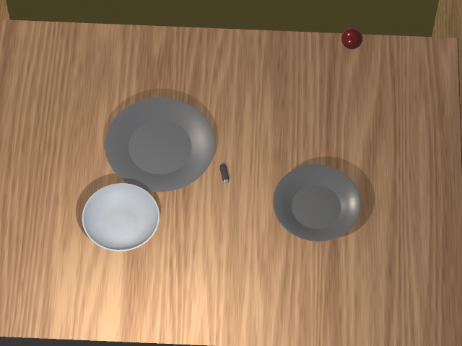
how far away is the plate at (159, 144) from the camera in this shot
3.13 meters
Report the point-to-point distance between the spot at pixel (105, 210) and the ball at (351, 38).
0.61 meters
What is the distance between the bowl at (120, 217) and the spot at pixel (16, 163), measured point to point?
0.24 meters
